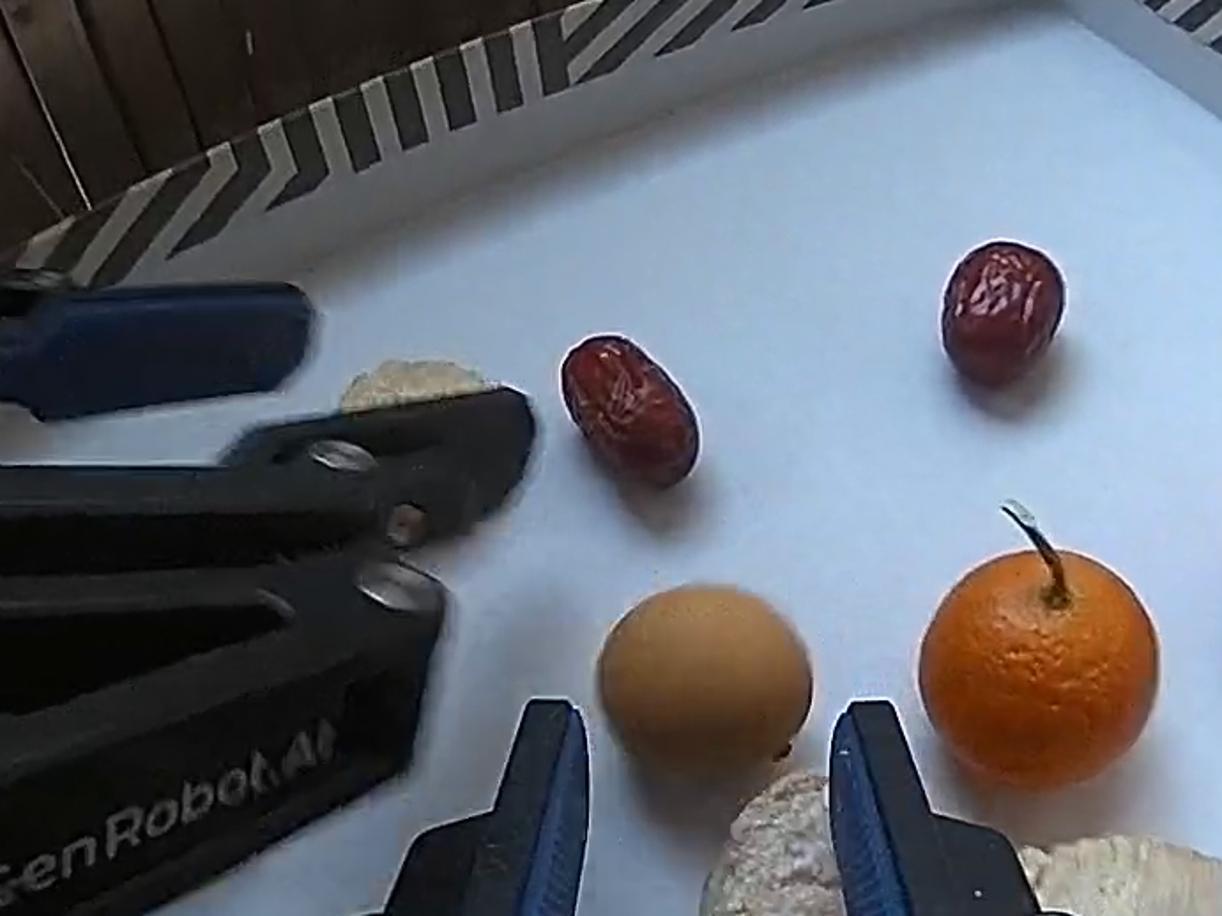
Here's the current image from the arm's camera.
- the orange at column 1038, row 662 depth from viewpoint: 126mm
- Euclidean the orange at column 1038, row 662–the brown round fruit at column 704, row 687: 41mm
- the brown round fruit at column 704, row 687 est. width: 26mm
